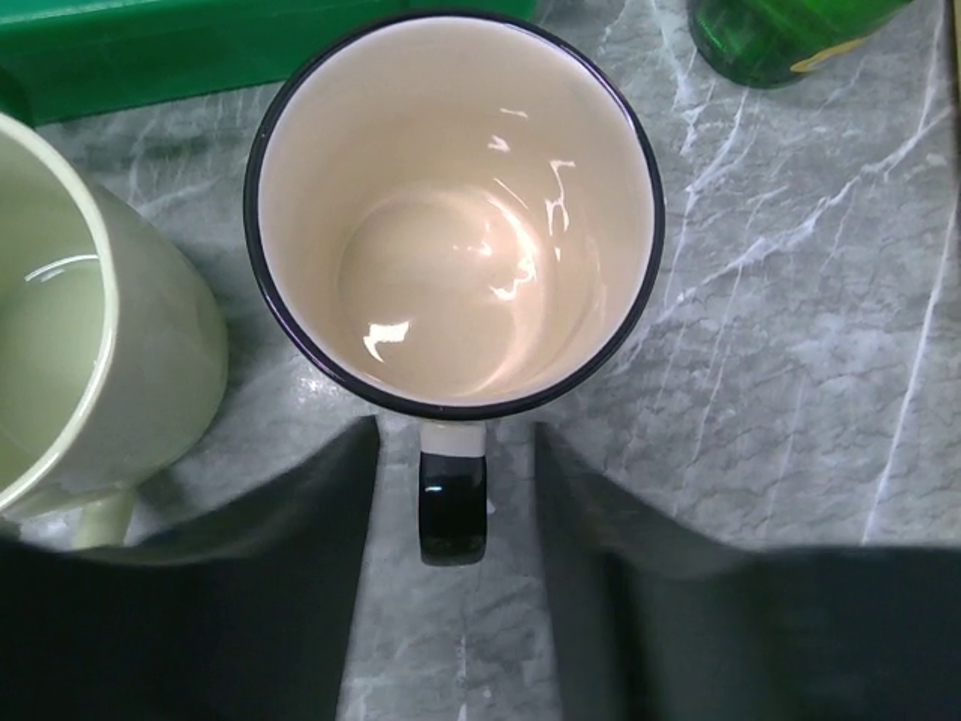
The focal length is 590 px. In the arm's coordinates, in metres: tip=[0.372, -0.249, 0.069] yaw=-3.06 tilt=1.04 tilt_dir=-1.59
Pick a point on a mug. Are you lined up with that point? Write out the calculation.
Mug: pixel (455, 196)
Spot straight below the gripper: (455, 434)
Gap right in the picture: about 0.004 m
Gap up in the picture: about 0.081 m
Picture right, in the arm's axes = (cos(yaw), sin(yaw)) = (cos(-3.06), sin(-3.06)) = (-0.997, -0.082)
Picture up, in the arm's axes = (-sin(yaw), cos(yaw)) = (0.082, -0.997)
Move = gap right * picture right + gap up * picture up = 0.004 * (-0.997, -0.082) + 0.081 * (0.082, -0.997) = (0.003, -0.081) m
Target = tip + move = (0.372, -0.249) + (0.003, -0.081) = (0.375, -0.330) m
Distance to move = sqrt(0.003^2 + (-0.081)^2) = 0.081 m
Lined up (within 0.02 m)? 0.081 >= 0.02, so no
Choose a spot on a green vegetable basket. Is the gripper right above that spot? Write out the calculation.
Green vegetable basket: pixel (78, 59)
Spot straight below the gripper: (455, 434)
Gap right in the picture: about -0.107 m
Gap up in the picture: about 0.104 m
Picture right, in the arm's axes = (cos(yaw), sin(yaw)) = (cos(-3.06), sin(-3.06)) = (-0.997, -0.082)
Picture up, in the arm's axes = (-sin(yaw), cos(yaw)) = (0.082, -0.997)
Move = gap right * picture right + gap up * picture up = -0.107 * (-0.997, -0.082) + 0.104 * (0.082, -0.997) = (0.115, -0.095) m
Target = tip + move = (0.372, -0.249) + (0.115, -0.095) = (0.487, -0.344) m
Distance to move = sqrt(0.115^2 + (-0.095)^2) = 0.149 m
Lined up (within 0.02 m)? 0.149 >= 0.02, so no
